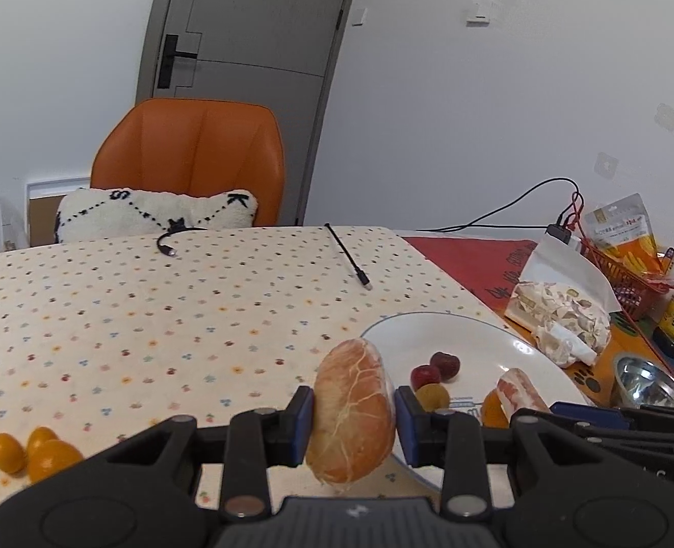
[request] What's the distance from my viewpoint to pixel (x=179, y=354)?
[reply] 11.2 inches from the camera.
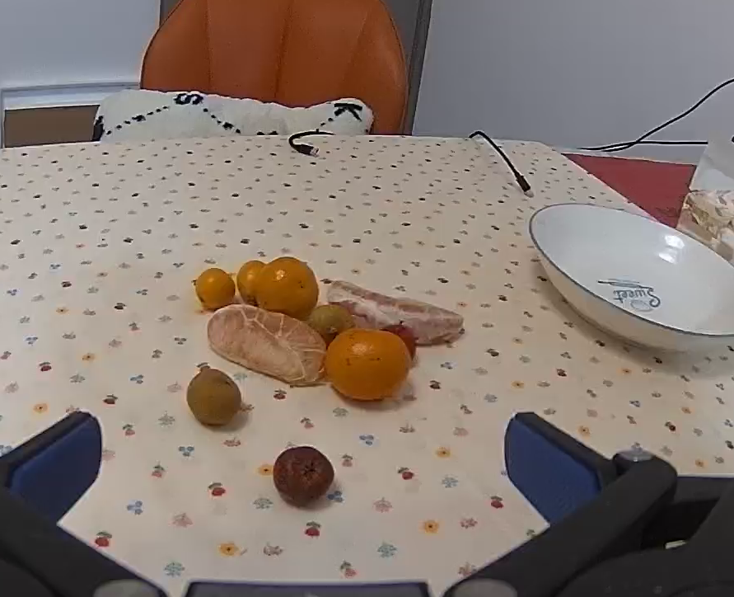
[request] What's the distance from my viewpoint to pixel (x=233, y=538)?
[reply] 9.5 inches from the camera.
